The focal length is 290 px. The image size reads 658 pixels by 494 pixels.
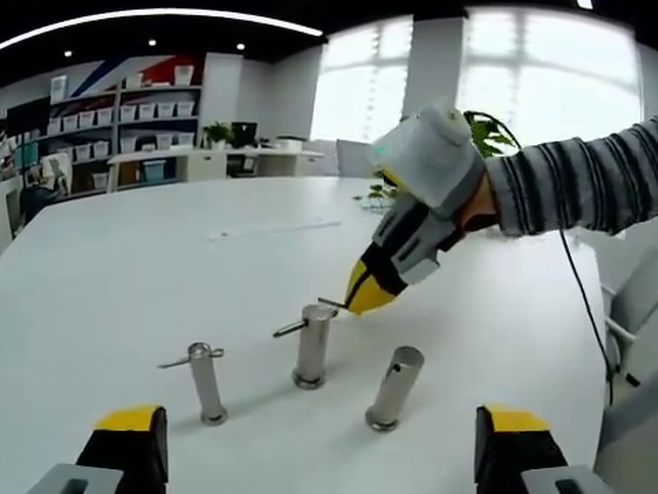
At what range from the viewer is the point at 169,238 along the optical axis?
17.45 inches

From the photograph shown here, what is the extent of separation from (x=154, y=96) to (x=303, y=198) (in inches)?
189.24

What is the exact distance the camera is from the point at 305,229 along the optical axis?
55.6 centimetres

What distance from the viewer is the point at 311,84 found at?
422.3 centimetres

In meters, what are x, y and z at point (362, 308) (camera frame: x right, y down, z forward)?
(0.032, 0.057, 0.269)

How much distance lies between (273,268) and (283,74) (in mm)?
5592

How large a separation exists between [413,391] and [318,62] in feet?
16.234

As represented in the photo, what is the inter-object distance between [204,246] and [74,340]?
259 millimetres

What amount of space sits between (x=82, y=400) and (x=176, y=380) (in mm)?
83

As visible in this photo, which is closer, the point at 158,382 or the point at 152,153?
the point at 158,382

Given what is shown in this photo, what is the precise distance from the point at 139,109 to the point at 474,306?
522.8 cm

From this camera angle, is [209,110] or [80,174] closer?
[80,174]

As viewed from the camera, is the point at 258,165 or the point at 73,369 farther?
the point at 258,165

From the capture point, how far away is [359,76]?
343.9cm

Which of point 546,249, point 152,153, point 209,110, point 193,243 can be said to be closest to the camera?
point 193,243

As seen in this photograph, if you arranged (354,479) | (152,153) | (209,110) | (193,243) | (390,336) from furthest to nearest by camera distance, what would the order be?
(209,110)
(152,153)
(193,243)
(390,336)
(354,479)

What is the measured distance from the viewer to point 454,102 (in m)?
2.345

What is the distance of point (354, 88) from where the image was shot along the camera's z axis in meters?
3.539

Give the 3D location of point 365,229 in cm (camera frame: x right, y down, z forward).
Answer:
(7.7, -3.7, 61.5)

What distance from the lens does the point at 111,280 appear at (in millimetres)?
294

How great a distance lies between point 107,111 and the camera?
10.911ft

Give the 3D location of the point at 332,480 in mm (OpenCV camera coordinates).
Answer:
(4, 136, 131)

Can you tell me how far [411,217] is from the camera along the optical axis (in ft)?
0.835
